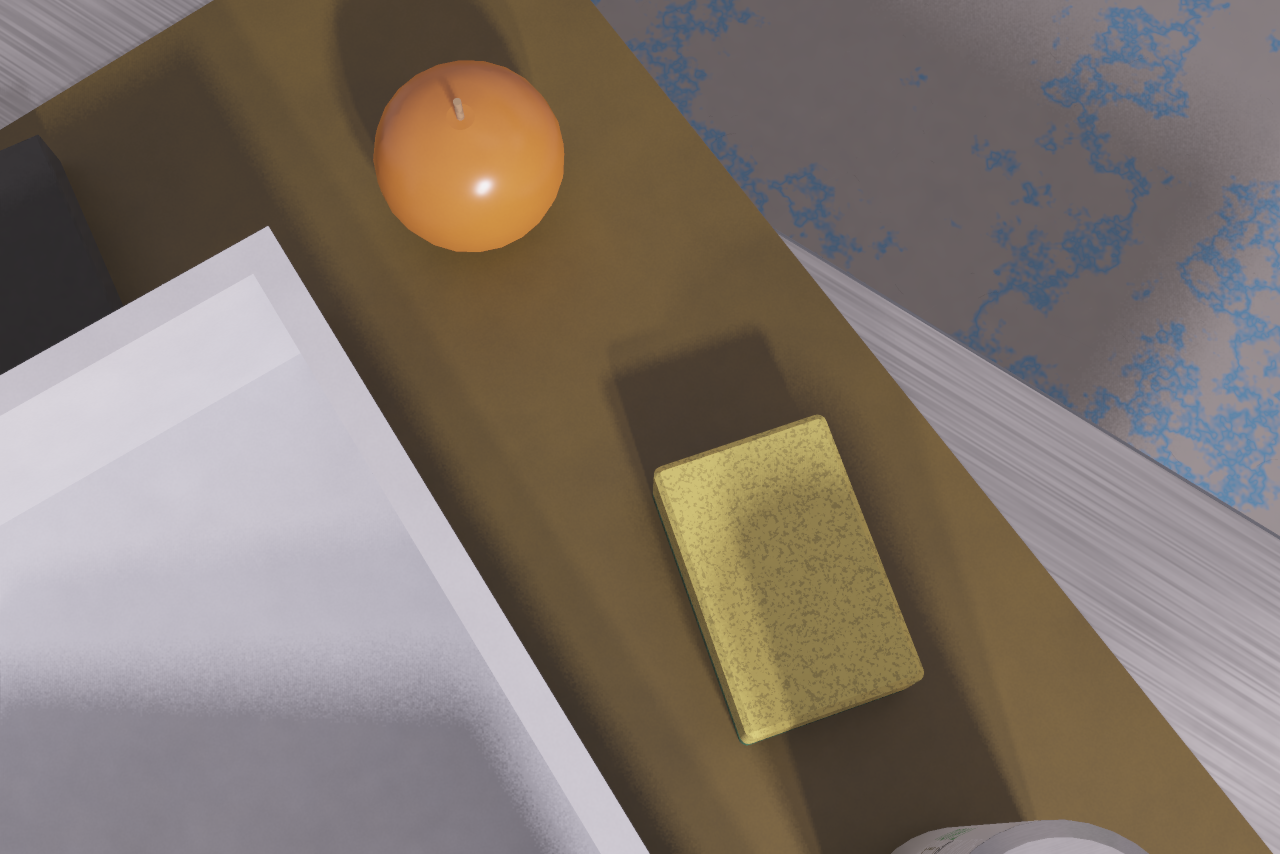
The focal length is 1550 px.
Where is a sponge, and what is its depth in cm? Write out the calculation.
Position in the image: (784, 579)
Edge pixels: (737, 441), (834, 714)
Size in pixels = √((834 - 737)² + (714 - 441)²) = 290 px
Physical size ≈ 8.8 cm
Distance from the camera = focal length × physical size / size in pixels = 1550 × 8.8 / 290 = 47.0 cm
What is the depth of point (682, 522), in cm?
47.2
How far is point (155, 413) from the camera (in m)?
0.493
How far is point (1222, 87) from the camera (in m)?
1.285
